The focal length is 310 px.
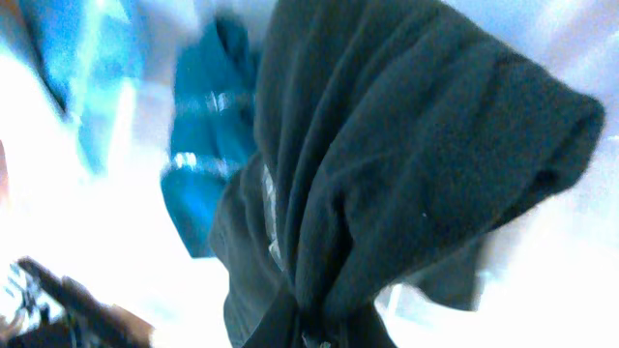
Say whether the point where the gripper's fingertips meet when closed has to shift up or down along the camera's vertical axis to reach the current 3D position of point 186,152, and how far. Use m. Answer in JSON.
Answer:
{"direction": "up", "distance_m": 0.055}

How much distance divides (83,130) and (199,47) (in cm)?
26.9

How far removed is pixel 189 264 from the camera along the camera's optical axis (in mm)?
382

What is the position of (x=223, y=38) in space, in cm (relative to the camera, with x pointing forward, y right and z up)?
(28.5, -7.6, 12.3)

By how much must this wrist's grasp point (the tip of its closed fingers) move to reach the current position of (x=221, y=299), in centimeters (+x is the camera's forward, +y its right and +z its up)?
(26.4, -9.7, -11.0)

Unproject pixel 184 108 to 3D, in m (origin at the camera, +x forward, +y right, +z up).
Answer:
(0.303, -0.119, 0.062)

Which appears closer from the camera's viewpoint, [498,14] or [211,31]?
[498,14]

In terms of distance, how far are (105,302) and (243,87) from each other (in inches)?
15.02

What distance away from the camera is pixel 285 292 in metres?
0.077

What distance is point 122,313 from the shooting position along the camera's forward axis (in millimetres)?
428

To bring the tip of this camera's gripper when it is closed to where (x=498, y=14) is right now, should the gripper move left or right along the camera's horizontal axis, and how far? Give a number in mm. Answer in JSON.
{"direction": "right", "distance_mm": 128}

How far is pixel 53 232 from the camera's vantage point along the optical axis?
498 millimetres

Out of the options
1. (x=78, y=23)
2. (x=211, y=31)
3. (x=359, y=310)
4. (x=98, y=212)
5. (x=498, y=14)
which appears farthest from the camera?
(x=98, y=212)

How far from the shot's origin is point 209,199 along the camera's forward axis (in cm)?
30.1

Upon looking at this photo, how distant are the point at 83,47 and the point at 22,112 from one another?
148 mm

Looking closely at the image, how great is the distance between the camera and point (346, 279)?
8.0 cm

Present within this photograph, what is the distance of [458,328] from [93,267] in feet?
1.592

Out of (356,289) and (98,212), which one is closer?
(356,289)

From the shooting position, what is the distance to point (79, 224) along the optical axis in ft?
1.567

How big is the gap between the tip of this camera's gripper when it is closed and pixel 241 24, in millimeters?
266

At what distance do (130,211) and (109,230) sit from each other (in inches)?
1.97

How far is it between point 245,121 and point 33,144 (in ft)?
1.318

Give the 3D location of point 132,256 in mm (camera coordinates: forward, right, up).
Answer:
(427, -238, -115)

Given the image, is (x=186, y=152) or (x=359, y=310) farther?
(x=186, y=152)

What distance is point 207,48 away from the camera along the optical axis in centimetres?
28.9

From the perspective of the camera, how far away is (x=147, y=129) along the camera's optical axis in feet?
1.383

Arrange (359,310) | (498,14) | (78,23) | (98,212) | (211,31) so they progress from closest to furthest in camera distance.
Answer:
(359,310) < (498,14) < (211,31) < (78,23) < (98,212)
